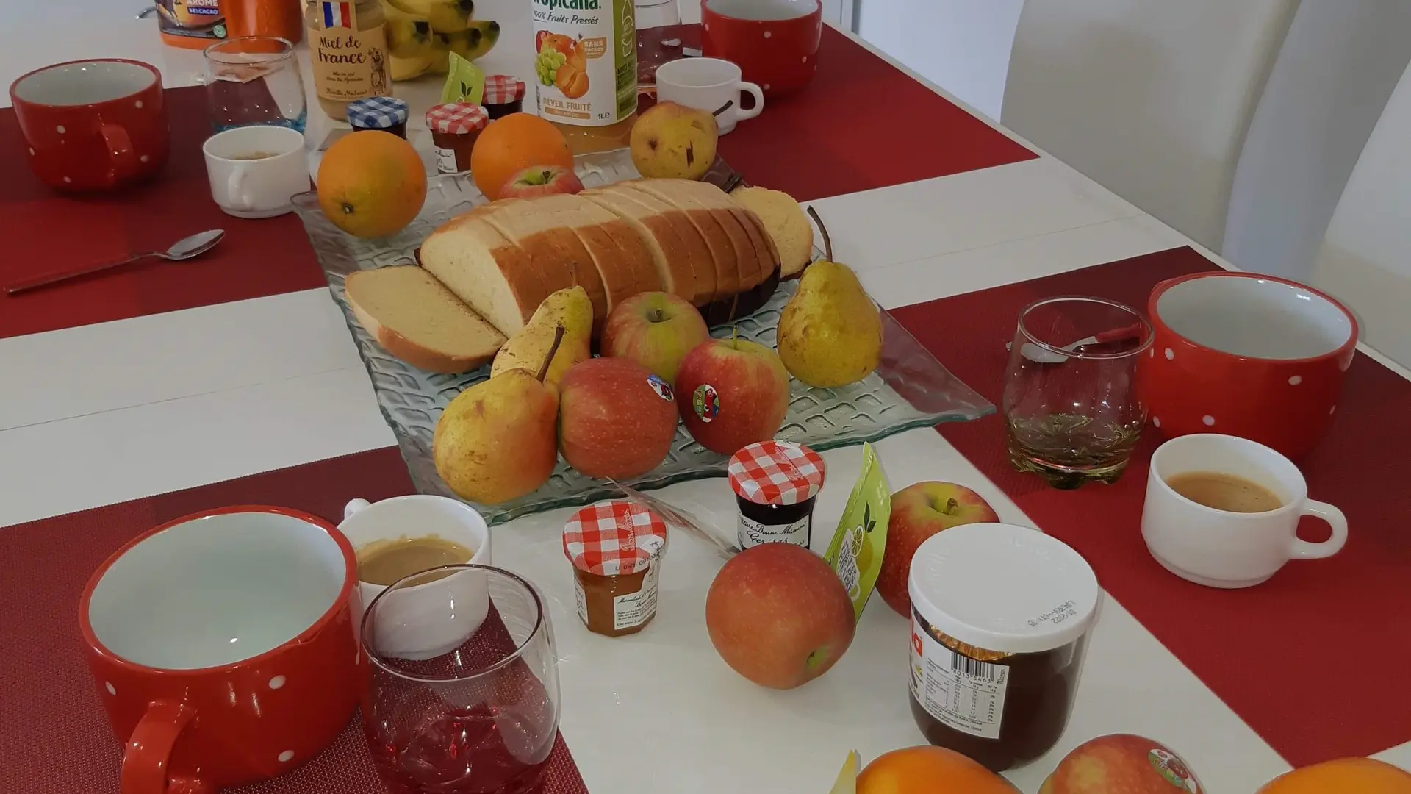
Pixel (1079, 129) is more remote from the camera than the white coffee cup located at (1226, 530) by 66.8 centimetres.
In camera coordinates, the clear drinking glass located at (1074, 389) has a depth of 95.4 centimetres.
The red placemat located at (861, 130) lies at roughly 137.3 centimetres from the camera.
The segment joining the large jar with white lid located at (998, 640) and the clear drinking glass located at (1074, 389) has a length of 24.0 centimetres.
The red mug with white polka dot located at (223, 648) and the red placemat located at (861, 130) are 70.0 centimetres apart.
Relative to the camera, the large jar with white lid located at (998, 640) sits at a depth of 74.8 centimetres.
